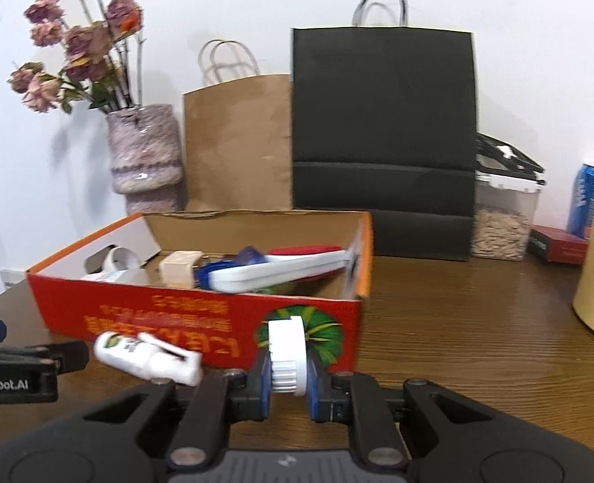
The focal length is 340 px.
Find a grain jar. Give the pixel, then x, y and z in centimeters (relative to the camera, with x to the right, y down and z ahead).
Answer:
(502,219), at (29.3, -3.8, 41.4)

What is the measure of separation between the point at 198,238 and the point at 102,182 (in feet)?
1.303

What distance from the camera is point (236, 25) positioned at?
50.4 centimetres

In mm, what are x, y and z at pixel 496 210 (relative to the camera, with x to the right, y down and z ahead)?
(284, -51, 416)

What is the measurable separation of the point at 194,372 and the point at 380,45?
43.3 cm

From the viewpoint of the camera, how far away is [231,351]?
8.99 inches

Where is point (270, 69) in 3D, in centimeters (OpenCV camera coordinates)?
(-4.4, -29.8, 52.2)

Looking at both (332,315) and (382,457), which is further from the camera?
(332,315)

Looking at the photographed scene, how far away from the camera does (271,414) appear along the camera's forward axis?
0.195 metres

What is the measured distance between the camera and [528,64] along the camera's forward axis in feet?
1.352

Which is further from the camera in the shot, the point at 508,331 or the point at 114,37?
the point at 114,37

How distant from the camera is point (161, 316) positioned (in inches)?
9.05

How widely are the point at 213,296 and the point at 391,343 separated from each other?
154mm

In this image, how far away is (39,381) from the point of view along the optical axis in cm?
10.4

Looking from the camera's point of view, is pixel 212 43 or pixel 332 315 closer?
pixel 332 315

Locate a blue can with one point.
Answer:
(585, 201)

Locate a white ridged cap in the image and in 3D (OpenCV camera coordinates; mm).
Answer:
[285, 354], at (-5, 43, 124)

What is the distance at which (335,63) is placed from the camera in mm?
405

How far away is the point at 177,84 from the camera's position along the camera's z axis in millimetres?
564

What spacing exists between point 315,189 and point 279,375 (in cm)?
36.0
